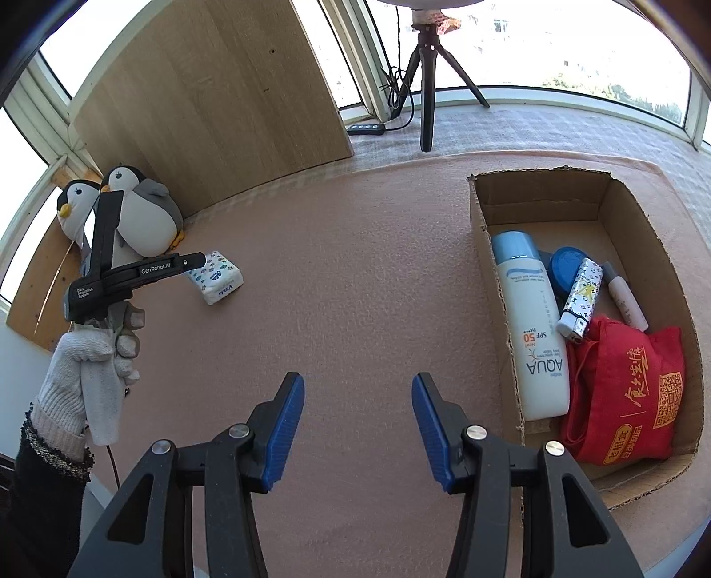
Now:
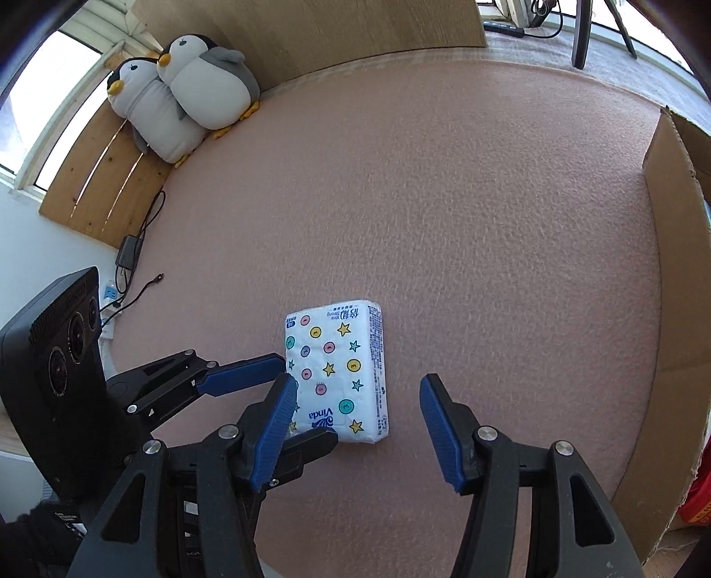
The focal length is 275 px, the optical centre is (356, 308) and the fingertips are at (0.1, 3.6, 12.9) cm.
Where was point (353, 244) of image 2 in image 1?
[266, 351]
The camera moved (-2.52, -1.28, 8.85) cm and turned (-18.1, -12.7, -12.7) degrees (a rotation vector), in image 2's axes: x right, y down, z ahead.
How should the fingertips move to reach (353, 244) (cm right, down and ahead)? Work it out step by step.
Same point in image 1: (266, 351)
Lens distortion: too large to triangulate
Depth ≈ 18.4 cm
Right of the camera ≈ -0.3 cm
Down from the camera ≈ -4.4 cm
Offset = (right, down, depth) − fingertips = (-0.3, -4.4, 18.4) − (0.1, 3.6, 12.9) = (-0.4, -8.0, 5.5) cm
Between the fingers? no
